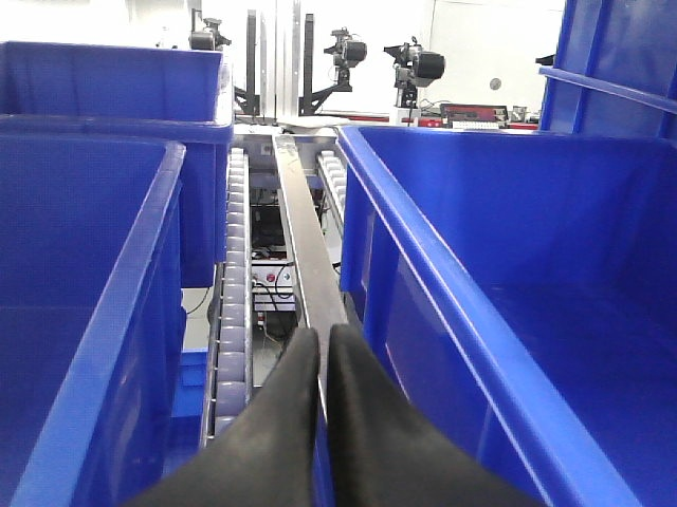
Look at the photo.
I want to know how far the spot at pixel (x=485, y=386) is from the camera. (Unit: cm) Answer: approximately 19.0 cm
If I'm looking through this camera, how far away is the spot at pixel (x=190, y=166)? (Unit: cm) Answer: approximately 47.1 cm
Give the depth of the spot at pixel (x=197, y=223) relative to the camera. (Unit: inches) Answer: approximately 19.8 in
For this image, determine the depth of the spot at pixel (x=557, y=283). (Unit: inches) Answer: approximately 23.1 in
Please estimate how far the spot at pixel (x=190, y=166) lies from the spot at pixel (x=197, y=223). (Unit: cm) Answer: approximately 6.1 cm
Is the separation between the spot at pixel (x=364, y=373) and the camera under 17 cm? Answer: yep
